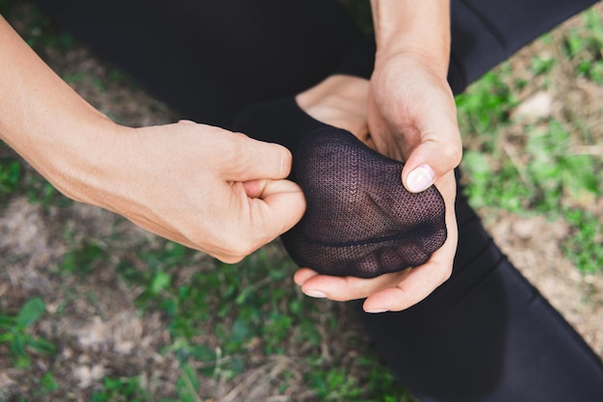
how wide would u say the black sock @ column 350, row 199 is
Tell me briefly.
Answer:
I'd estimate 8.2 centimeters.
What's the depth to the black sock @ column 350, row 199? Tell me briefly.
Answer:
Approximately 49.7 centimeters.
